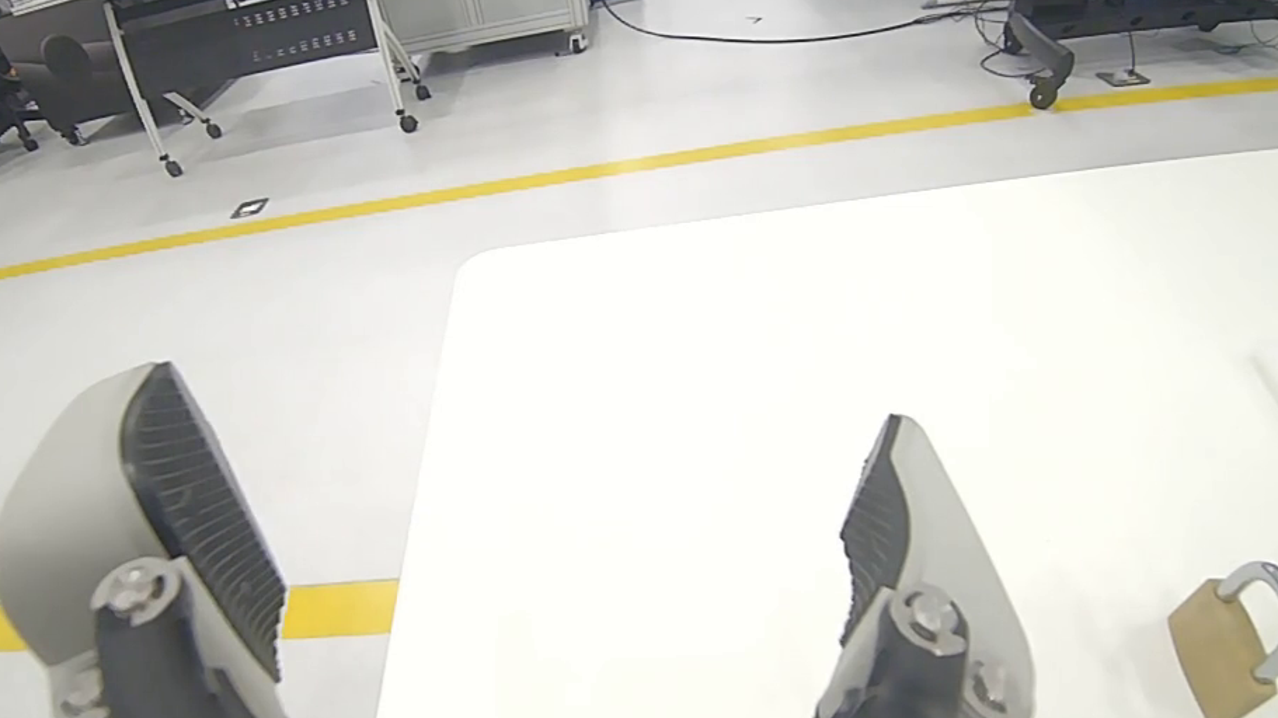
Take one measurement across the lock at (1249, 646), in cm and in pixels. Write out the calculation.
Actual size ≈ 4.1 cm
Edges: (1219, 580), (1272, 696)
Apparent size = √((1272 - 1219)² + (696 - 580)²) = 128 px
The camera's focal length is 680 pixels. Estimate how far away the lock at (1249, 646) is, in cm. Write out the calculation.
Depth = focal length × actual size / apparent size = 680 × 4.1 / 128 = 21.8 cm
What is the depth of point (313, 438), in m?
1.465
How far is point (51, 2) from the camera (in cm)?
241.6
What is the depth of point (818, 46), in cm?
253.9
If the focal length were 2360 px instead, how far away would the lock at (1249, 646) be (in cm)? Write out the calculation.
Depth = focal length × actual size / apparent size = 2360 × 4.1 / 128 = 75.6 cm
